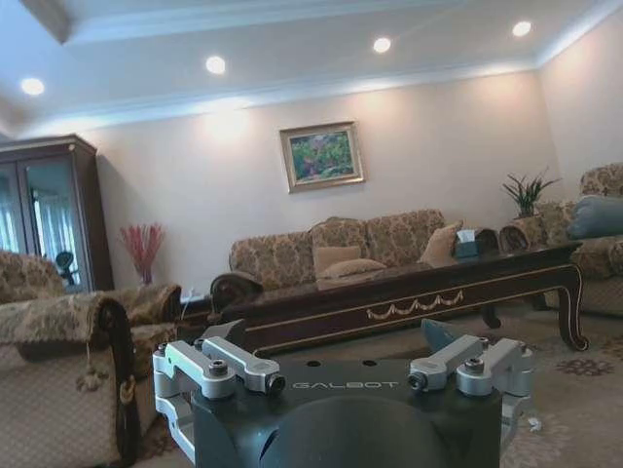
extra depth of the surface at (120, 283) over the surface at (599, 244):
1.42 m
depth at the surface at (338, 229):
3.66 m
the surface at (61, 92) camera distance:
3.43 m
